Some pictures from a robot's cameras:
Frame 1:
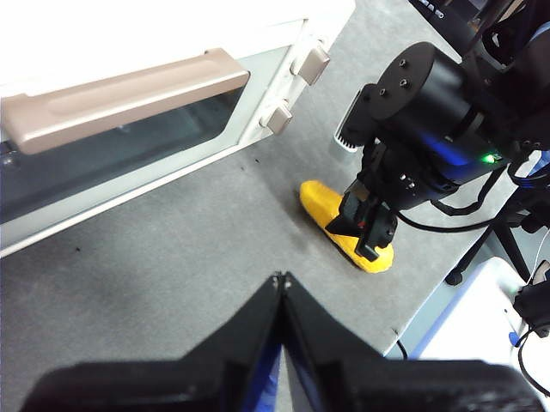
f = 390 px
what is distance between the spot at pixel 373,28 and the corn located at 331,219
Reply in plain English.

About 48.3 cm.

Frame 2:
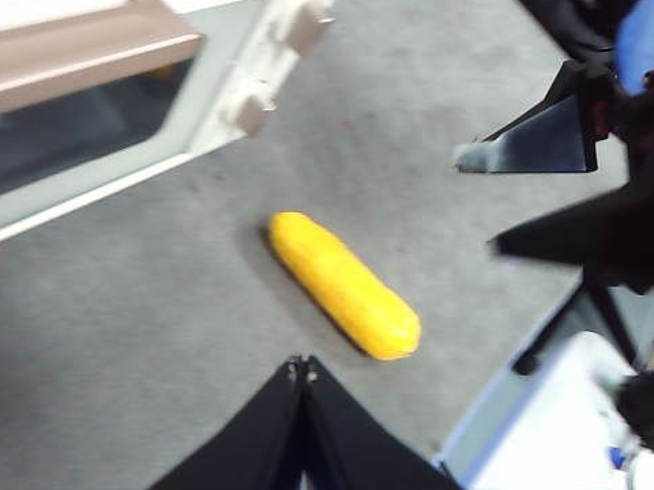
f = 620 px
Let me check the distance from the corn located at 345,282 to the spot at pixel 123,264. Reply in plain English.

Around 14.9 cm.

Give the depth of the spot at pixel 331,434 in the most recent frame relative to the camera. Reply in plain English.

That's 9.3 cm.

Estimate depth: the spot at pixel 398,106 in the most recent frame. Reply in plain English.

About 62.2 cm from the camera.

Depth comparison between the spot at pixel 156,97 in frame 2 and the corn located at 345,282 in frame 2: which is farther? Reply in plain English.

The corn located at 345,282 in frame 2 is the farther one.

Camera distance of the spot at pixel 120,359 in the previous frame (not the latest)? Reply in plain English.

Maybe 31.3 cm.

